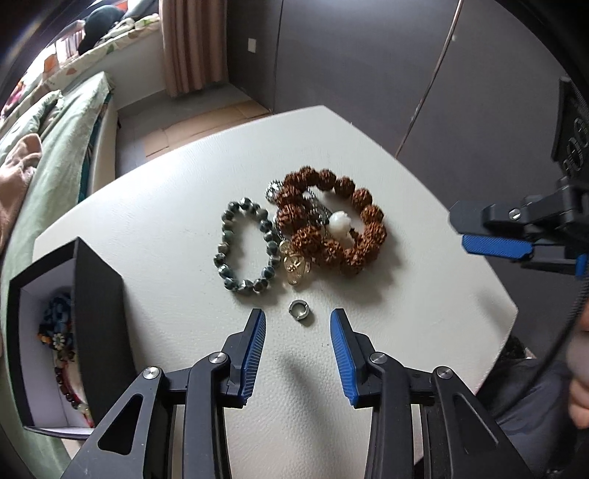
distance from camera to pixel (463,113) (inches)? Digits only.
13.0

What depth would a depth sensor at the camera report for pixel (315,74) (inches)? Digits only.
25.3

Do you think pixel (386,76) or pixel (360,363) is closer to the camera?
pixel (360,363)

